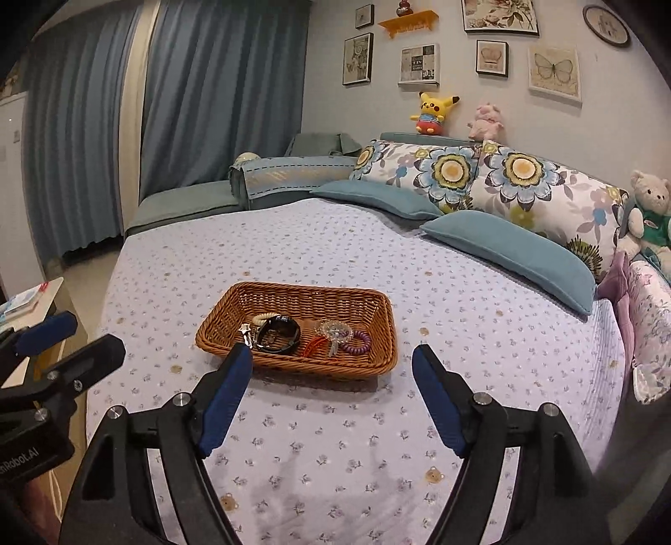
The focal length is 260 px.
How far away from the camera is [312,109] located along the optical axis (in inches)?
82.29

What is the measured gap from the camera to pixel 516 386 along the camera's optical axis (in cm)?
32.0

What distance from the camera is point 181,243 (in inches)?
30.28

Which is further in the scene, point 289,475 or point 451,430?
point 289,475

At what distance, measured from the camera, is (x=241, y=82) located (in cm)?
176.5

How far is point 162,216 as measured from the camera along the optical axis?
115.3 centimetres

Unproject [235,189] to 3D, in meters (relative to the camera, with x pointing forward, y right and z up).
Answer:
(1.457, -0.611, 0.558)

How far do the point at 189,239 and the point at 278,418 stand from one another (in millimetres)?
760

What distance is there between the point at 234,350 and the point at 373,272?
0.586 m

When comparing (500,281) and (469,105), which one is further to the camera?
(469,105)

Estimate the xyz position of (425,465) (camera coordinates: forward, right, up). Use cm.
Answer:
(22.8, 10.7, -21.8)

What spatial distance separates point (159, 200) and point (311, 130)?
1.531m

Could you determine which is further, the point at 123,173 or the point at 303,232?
the point at 123,173

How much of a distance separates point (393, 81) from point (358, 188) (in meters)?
0.992

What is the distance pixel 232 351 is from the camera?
10.5 centimetres

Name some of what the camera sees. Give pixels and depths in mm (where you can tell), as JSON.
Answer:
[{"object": "low side table", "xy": [47, 298]}, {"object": "brown wicker basket", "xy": [318, 368], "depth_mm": 305}, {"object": "purple coil tie", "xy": [357, 342]}, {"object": "black watch", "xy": [278, 333], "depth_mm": 395}, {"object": "clear bead bracelet", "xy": [334, 329]}]

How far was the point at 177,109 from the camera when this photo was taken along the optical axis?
1557mm

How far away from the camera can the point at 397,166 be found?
113.4cm
